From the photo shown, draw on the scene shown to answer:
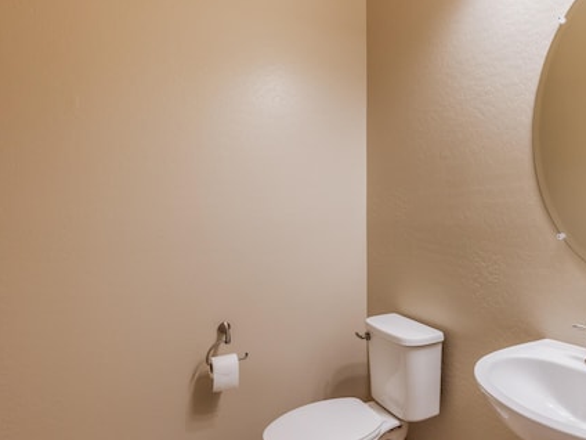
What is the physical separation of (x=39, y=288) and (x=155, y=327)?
43cm

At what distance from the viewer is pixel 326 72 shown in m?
1.94

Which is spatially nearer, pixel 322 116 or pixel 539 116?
pixel 539 116

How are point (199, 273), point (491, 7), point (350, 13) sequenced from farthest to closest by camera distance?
point (350, 13), point (199, 273), point (491, 7)

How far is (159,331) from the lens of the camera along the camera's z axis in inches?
64.0

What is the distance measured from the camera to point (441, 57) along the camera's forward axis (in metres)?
1.55

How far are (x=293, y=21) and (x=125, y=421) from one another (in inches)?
74.5

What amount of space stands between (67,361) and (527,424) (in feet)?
5.01

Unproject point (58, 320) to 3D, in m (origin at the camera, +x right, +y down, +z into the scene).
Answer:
(-0.85, 0.37, 1.50)

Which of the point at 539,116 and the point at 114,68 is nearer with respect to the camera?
the point at 539,116

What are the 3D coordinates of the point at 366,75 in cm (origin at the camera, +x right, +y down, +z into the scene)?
(40, -77, 203)

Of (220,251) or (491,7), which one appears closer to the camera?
(491,7)

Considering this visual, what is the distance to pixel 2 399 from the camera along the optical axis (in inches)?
56.2

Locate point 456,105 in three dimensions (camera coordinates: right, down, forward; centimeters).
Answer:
(66, -45, 148)

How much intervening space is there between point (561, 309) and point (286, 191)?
120 cm

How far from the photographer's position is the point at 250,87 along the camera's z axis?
176 cm

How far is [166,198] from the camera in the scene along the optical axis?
5.35 feet

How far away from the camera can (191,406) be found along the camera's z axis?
5.49 feet

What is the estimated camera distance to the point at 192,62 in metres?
1.66

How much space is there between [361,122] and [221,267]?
1038 millimetres

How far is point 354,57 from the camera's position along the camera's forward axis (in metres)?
2.01

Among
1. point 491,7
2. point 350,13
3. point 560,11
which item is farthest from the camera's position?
point 350,13

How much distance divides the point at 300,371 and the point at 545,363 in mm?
1139
